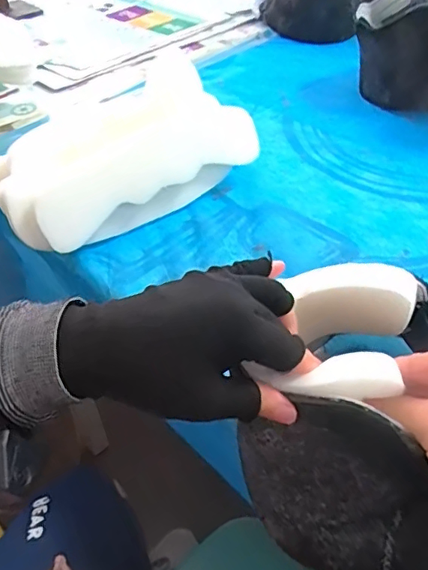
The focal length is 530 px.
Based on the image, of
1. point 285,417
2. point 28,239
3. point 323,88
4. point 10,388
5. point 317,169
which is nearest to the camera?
point 10,388

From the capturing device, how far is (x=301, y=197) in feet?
2.12

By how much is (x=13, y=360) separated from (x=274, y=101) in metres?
0.68

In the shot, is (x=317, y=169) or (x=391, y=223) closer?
(x=391, y=223)

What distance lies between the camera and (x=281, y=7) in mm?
1011

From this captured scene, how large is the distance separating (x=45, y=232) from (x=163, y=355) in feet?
0.99

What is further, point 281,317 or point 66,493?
point 66,493

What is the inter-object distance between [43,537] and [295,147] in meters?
0.57

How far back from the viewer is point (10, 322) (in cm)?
29.3

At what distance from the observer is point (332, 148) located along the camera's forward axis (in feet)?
2.41

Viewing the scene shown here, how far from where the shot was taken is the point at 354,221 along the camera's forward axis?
23.78 inches

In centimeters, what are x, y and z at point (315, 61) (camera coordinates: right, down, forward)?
(19.1, -41.7, 97.1)

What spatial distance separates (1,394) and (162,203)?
364mm

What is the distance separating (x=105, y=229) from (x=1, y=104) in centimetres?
42.9

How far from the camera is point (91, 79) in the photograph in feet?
3.07

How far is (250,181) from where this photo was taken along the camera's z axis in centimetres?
67.9

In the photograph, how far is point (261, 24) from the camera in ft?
3.68

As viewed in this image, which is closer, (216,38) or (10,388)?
(10,388)

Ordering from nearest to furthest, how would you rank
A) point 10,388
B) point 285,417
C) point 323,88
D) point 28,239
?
1. point 10,388
2. point 285,417
3. point 28,239
4. point 323,88

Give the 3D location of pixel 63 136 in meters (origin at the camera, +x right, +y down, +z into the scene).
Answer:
(-0.159, -0.157, 0.558)

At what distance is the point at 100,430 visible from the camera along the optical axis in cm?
119.0

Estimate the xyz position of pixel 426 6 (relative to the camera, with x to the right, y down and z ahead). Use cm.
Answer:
(29.7, -38.8, 71.5)

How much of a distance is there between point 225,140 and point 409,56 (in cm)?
33.7
